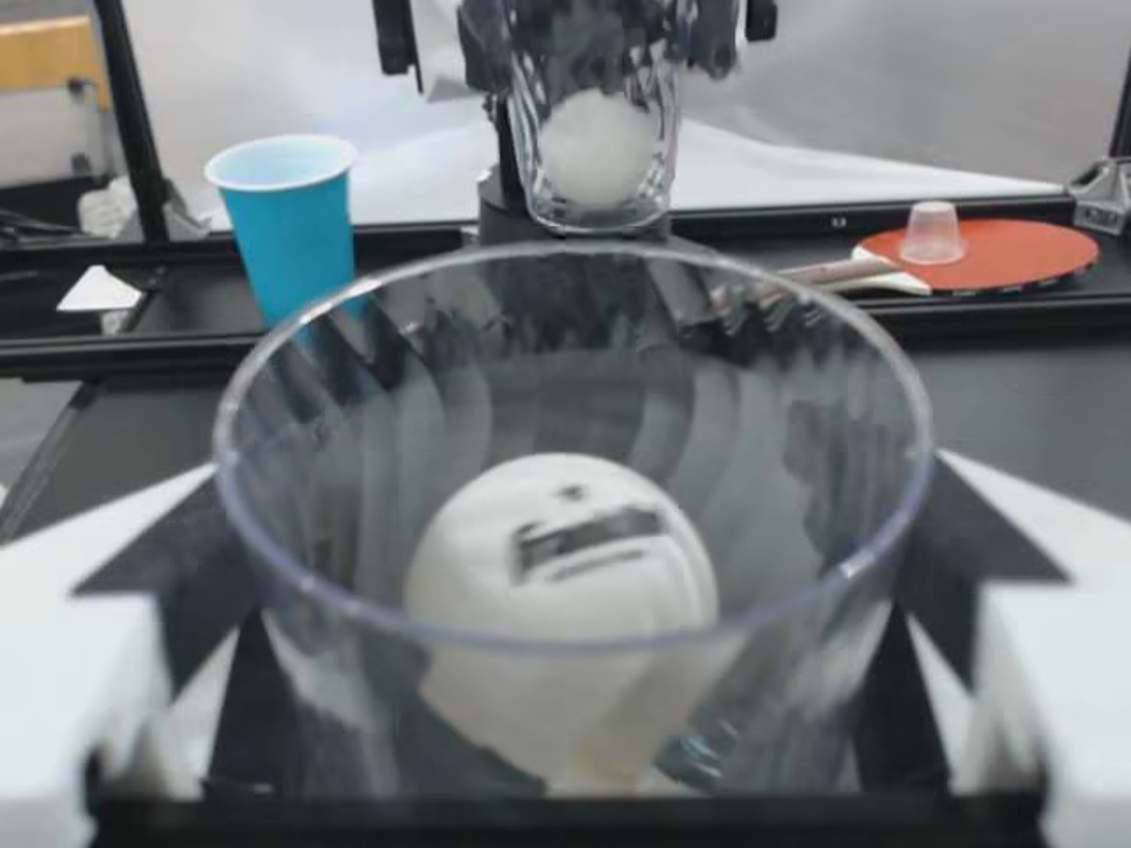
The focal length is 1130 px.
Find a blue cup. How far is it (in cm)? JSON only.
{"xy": [285, 184], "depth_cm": 69.5}
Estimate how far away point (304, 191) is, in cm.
70.3
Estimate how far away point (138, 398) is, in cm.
69.3
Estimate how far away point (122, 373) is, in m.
0.72
